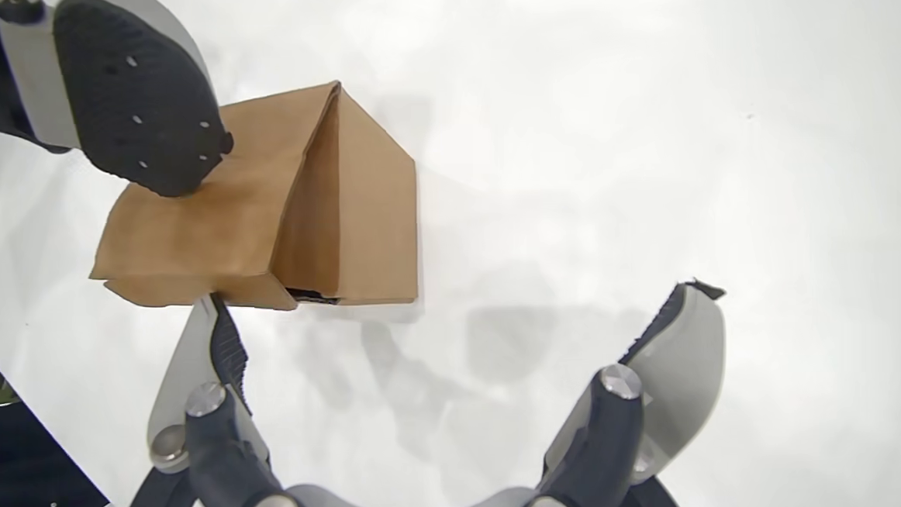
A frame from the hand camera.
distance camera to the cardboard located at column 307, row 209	132mm
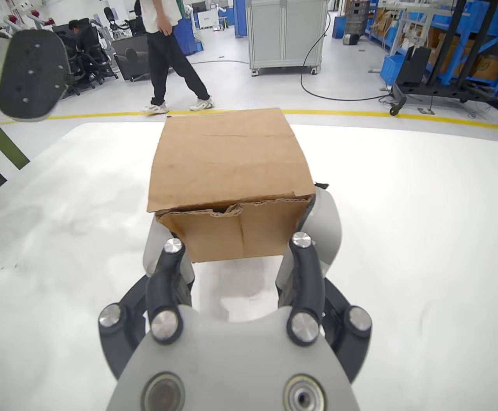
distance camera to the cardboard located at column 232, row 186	96mm
